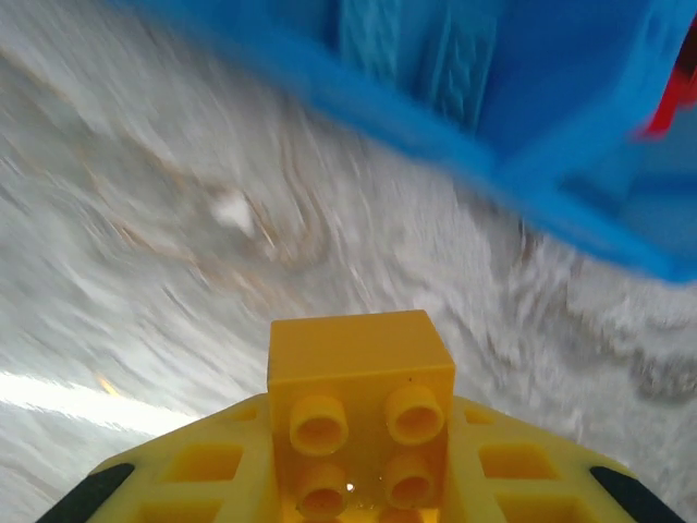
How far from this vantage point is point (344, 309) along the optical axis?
259 millimetres

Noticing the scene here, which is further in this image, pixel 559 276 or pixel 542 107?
pixel 559 276

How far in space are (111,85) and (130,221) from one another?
6.6 cm

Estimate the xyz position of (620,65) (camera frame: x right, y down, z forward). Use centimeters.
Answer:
(10.5, -7.8, 16.7)

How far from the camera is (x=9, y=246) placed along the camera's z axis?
198 millimetres

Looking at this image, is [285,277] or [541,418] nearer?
[285,277]

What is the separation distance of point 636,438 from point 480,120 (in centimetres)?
31.6

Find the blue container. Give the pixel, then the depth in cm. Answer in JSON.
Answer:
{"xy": [523, 99], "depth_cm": 21.5}

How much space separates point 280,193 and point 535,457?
0.198 metres

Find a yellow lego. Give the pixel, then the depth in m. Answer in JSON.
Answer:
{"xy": [358, 355], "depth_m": 0.074}

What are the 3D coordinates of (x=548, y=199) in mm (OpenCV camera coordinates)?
(104, -33, 227)

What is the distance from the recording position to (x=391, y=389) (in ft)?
0.233

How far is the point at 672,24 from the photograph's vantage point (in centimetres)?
16.8

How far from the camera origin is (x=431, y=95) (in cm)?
23.5

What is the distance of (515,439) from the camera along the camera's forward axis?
69mm

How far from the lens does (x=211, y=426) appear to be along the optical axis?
0.075 meters

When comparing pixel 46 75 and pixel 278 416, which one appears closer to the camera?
pixel 278 416

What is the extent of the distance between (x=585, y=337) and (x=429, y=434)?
309 millimetres

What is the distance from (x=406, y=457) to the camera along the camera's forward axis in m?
0.065
